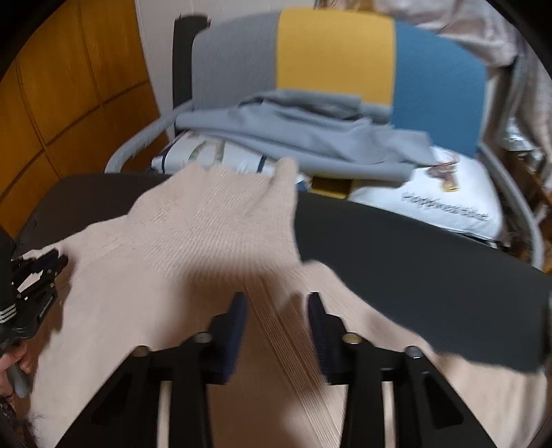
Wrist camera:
<question>How far off is the point at (437,157) from whoever took this picture?</question>
<answer>16.3 inches</answer>
<question>How much distance separates the camera from the point at (183,107)?</question>
<answer>26.4 inches</answer>
<question>the depth at the point at (178,280)?</question>
<answer>6.8 inches</answer>
<question>Measure the straight-line distance from the point at (452,252) to the point at (183,107).</question>
<answer>36.7 inches</answer>
<question>Quick one: depth of the point at (296,235)?</question>
<answer>8.5 inches</answer>
<question>Distance of the point at (452,252) from the lens?</question>
<answer>7.3 inches</answer>
<question>What is the depth value of the point at (140,300)?</question>
<answer>6.3 inches</answer>
